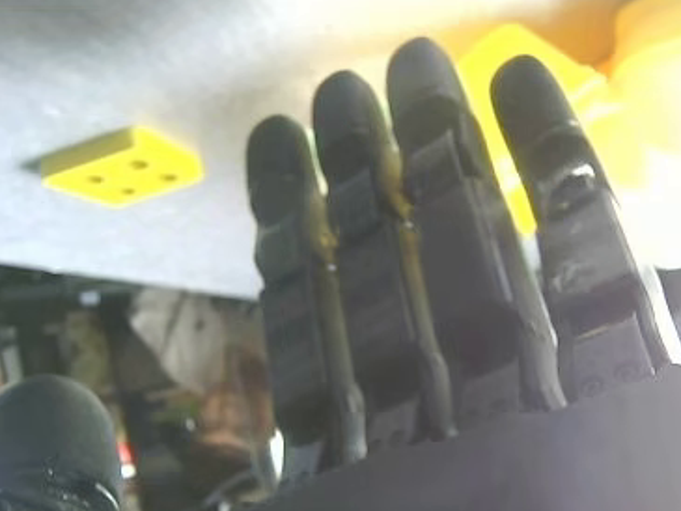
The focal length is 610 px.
Which is nearer in depth, the spot at pixel (34, 45) or the spot at pixel (99, 94)?
That's the spot at pixel (34, 45).
How far is the spot at pixel (99, 94) away from the spot at pixel (200, 30), in mm?
38 mm or so.
I'm trying to figure out how much farther back the spot at pixel (125, 403) is than the spot at pixel (131, 265). Any idea, in mm?
767 mm more distance.
In this picture, how far from the camera is the spot at pixel (346, 2), in mm?
The camera is 169 mm from the spot at pixel (346, 2).
